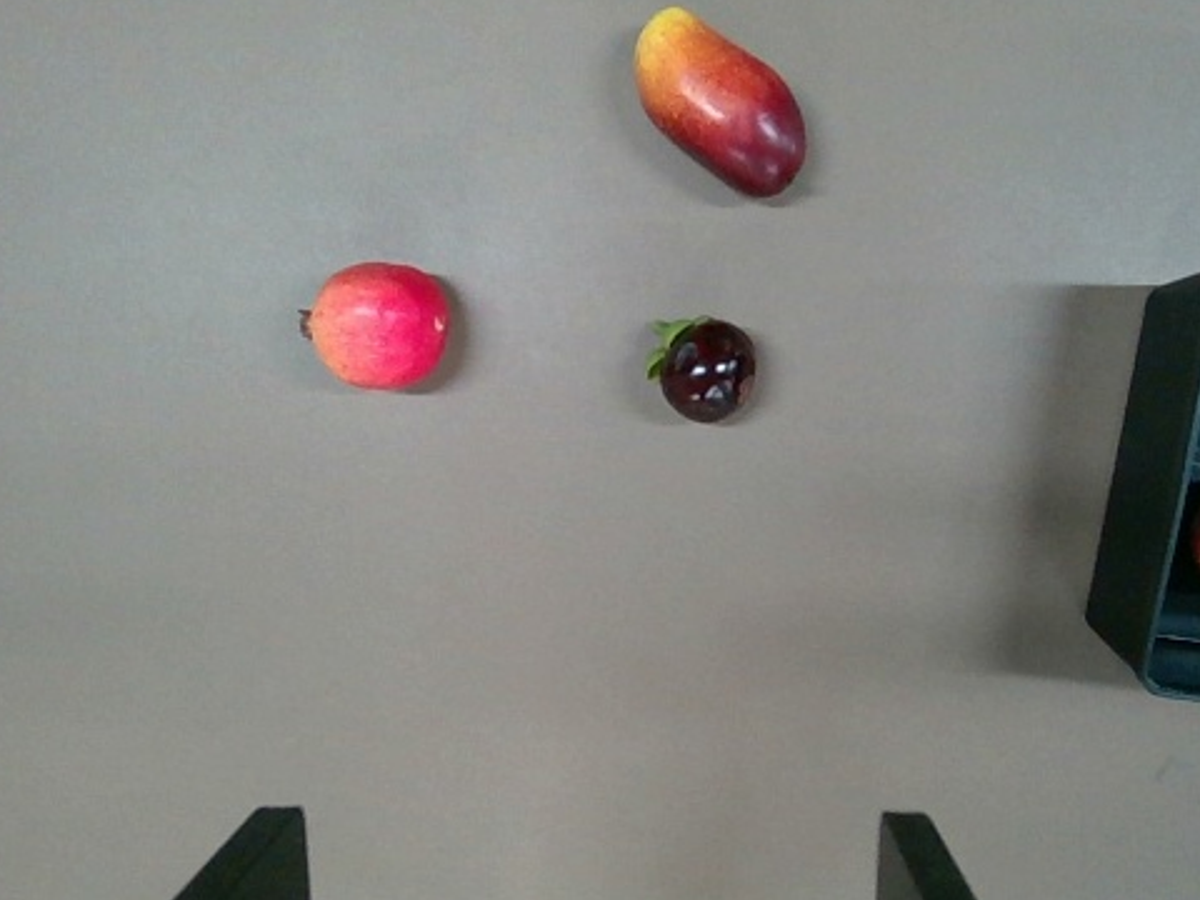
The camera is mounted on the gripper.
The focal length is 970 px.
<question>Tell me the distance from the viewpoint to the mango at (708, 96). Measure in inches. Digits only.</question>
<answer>21.1</answer>
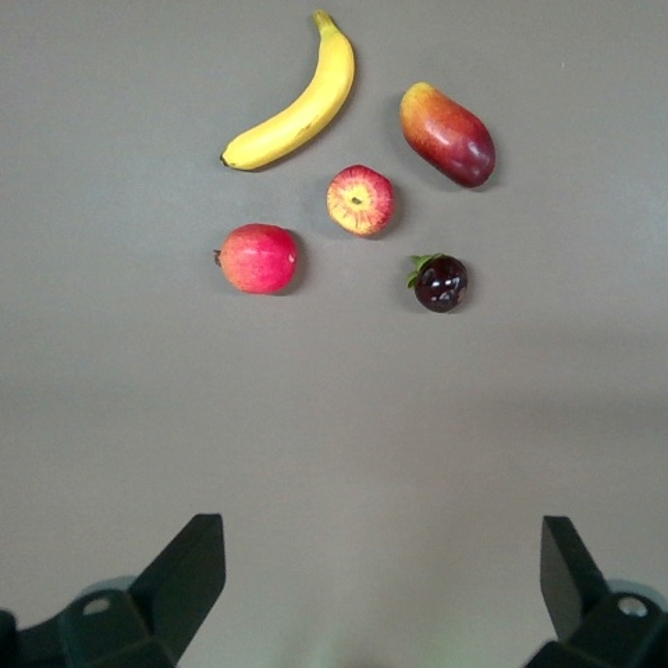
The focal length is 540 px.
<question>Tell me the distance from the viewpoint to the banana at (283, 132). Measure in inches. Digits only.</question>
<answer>22.1</answer>
